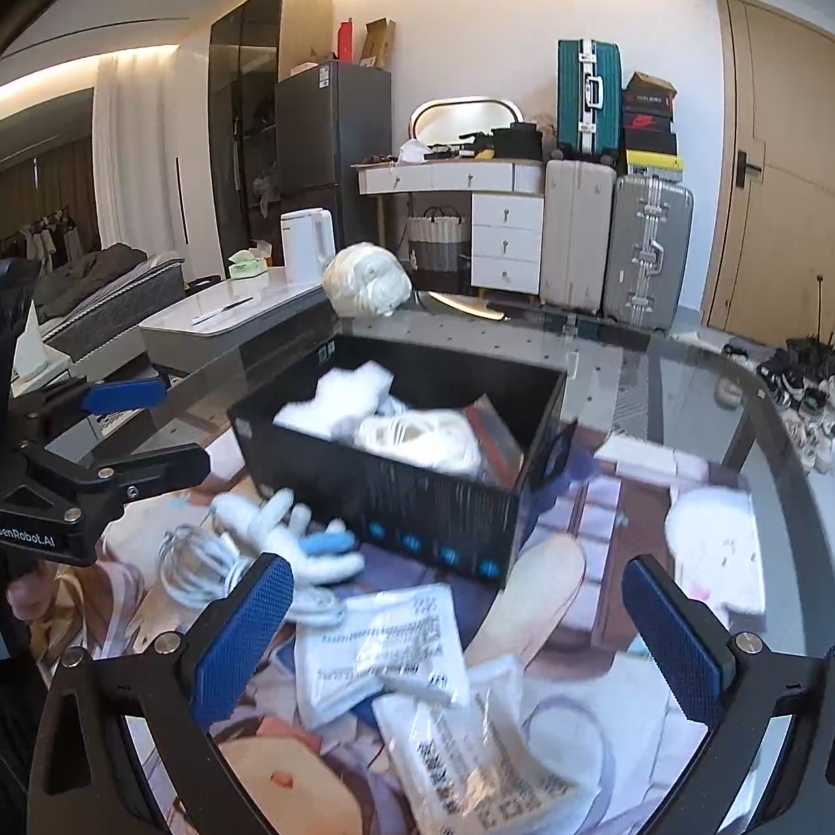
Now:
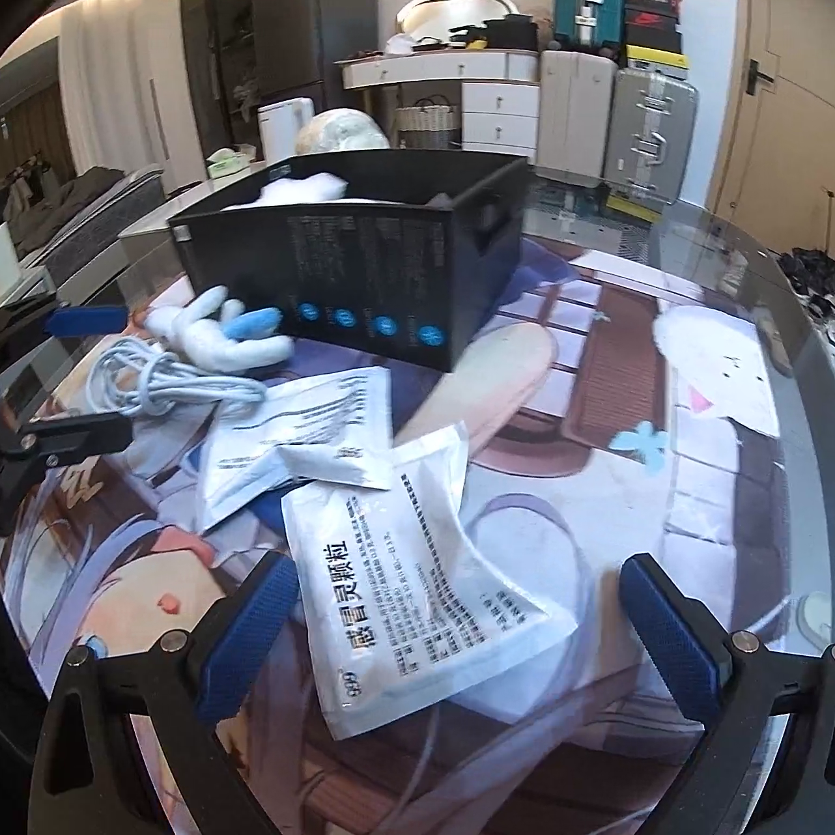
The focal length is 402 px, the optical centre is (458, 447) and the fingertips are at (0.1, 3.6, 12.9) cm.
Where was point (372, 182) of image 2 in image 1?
[414, 371]
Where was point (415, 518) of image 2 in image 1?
[487, 726]
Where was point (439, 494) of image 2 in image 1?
[505, 710]
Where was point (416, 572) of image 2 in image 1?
[490, 763]
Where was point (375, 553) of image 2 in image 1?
[458, 750]
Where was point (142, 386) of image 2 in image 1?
[223, 586]
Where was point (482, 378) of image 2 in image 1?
[528, 597]
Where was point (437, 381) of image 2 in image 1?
[492, 601]
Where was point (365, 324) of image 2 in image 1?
[431, 549]
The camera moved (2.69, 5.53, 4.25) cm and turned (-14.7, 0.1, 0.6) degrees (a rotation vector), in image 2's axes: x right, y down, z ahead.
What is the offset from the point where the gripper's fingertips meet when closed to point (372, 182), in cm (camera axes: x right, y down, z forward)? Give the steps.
Same point in image 1: (414, 371)
Lens distortion: too large to triangulate
Estimated depth ≈ 21.9 cm
Right of the camera ≈ -5.8 cm
Down from the camera ≈ -17.6 cm
Offset = (right, down, depth) - fingertips = (-5.8, -17.6, 21.9) - (0.1, 3.6, 12.9) = (-5.9, -21.2, 9.0) cm
Would closing now pinch that exact spot? no
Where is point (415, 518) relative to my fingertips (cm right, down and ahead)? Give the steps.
Same point in image 1: (487, 726)
Lens distortion: too large to triangulate
Estimated depth ≈ 11.9 cm
Right of the camera = (x - centre x) * depth / focal length = (415 - 458) * 11.9 / 402 = -1.3 cm
Down from the camera = (y - centre y) * depth / focal length = (518 - 447) * 11.9 / 402 = 2.1 cm
Offset = (right, down, depth) - fingertips = (-1.3, 2.1, 11.9) - (0.1, 3.6, 12.9) = (-1.4, -1.5, -1.0) cm
Would closing now pinch that exact spot? maybe
